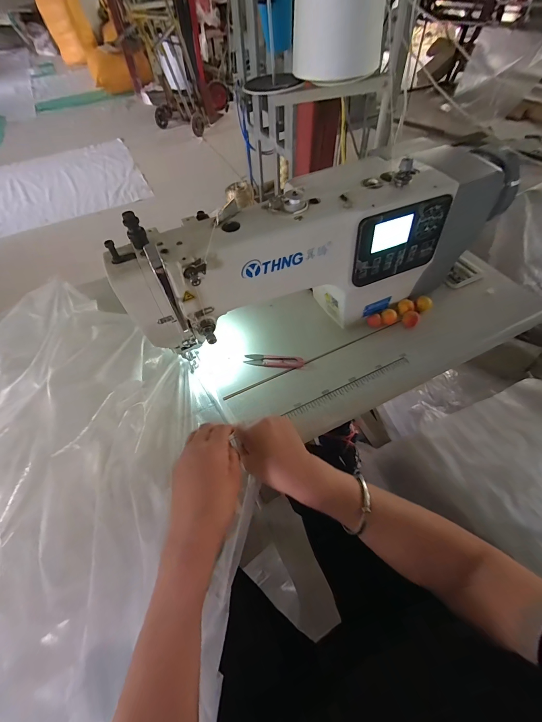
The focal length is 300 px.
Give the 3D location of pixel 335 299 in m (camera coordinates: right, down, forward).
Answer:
(0.107, -0.103, 0.499)

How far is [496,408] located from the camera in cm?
76.9

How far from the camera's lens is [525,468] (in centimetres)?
66.8

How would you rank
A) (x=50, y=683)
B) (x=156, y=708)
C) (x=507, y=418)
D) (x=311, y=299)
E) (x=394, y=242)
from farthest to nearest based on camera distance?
(x=507, y=418), (x=311, y=299), (x=394, y=242), (x=50, y=683), (x=156, y=708)

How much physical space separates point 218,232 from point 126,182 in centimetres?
250.2

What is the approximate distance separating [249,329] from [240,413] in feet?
0.545

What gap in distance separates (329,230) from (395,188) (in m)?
0.110

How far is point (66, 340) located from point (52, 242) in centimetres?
185.8

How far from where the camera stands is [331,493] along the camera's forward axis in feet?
1.150

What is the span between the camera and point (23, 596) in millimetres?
294

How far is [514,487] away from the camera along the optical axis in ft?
2.091

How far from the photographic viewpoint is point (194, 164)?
7.370 ft

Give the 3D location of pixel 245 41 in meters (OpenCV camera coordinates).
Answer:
(-0.115, -1.440, 1.347)

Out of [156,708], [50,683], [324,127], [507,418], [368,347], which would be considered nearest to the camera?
[156,708]

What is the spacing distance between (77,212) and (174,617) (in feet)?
8.126

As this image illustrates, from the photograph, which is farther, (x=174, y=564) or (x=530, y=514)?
(x=530, y=514)

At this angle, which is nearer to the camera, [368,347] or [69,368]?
[69,368]

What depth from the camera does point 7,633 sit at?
0.264 meters

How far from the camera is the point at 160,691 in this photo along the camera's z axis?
0.249 m

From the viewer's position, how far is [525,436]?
2.372 ft

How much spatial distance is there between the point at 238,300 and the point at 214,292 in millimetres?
45

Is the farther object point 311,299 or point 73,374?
point 311,299

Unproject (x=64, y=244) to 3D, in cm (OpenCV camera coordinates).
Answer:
(-130.0, -73.7, 188.4)
